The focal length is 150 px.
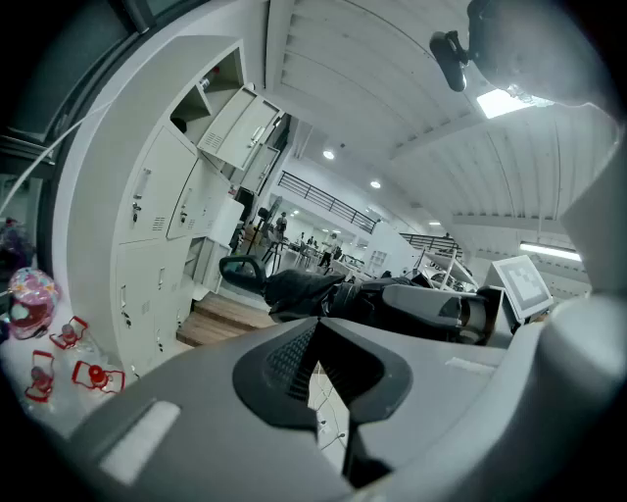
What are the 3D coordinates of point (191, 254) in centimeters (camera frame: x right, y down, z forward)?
(-101.9, 4.4, 101.2)

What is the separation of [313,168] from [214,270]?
591.3cm

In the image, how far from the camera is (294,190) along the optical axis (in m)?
5.828

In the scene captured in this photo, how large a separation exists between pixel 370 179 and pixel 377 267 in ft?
12.175

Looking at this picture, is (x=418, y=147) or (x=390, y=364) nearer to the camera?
(x=390, y=364)

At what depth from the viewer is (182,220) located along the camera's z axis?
60.0 cm

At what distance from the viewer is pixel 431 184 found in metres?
1.882

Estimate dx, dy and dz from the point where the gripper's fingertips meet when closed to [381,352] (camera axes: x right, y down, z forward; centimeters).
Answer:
(2.4, -0.3, -5.1)

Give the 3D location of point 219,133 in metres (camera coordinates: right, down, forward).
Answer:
(-0.435, -0.528, 0.503)

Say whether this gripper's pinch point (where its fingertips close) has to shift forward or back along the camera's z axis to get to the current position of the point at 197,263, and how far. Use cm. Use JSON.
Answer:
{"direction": "forward", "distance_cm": 91.3}

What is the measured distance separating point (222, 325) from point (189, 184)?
1289 mm

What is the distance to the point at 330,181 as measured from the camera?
19.149 feet

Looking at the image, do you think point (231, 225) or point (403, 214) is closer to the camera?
point (231, 225)

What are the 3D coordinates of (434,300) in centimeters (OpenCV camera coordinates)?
(10.6, 4.6, 10.7)

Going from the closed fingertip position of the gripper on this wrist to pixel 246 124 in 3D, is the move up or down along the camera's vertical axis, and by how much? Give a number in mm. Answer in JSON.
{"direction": "up", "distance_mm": 658}

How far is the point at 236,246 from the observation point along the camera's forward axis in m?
2.771

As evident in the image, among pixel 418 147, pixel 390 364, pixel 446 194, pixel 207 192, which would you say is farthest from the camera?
pixel 446 194

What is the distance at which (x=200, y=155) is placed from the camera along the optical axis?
51.1 cm

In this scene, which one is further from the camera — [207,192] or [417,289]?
[207,192]

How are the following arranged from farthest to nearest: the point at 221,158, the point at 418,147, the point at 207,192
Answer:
the point at 418,147, the point at 207,192, the point at 221,158

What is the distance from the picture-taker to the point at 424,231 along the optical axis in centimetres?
581.4

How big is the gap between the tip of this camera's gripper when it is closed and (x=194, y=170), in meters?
0.824

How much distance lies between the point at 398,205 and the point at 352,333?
6.747 metres

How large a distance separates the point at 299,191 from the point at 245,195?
3.741m

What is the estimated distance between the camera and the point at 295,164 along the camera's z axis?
564.3 centimetres

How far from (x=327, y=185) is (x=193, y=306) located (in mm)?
5956

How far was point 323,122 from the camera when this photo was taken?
4.910ft
